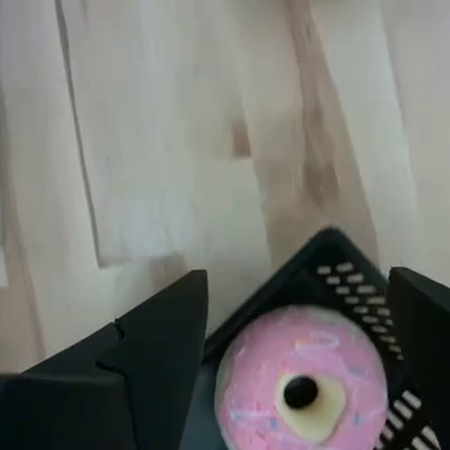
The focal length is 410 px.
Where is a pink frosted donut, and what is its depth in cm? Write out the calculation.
Location: (298, 383)
Endpoints: (218, 378), (385, 378)
Size in the image = 385 − 218 = 167 px
Actual size ≈ 7.8 cm
Distance from the camera = focal length × actual size ÷ size in the image = 410 × 7.8 ÷ 167 = 19.1 cm
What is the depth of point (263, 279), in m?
0.215
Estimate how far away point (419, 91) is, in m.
0.232
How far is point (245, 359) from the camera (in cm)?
18.2
